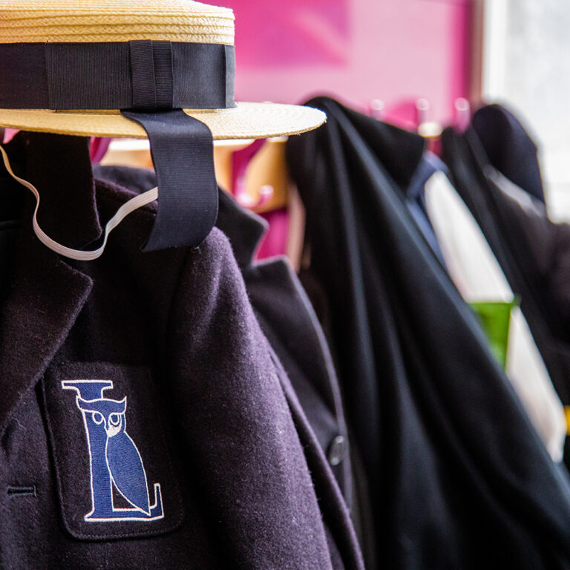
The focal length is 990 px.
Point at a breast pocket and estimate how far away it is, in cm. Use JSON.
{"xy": [109, 451], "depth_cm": 65.0}
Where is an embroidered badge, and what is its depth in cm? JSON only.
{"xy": [113, 457], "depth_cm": 65.0}
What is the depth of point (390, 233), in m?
0.874
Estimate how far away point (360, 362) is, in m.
0.859
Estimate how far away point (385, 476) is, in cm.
87.3
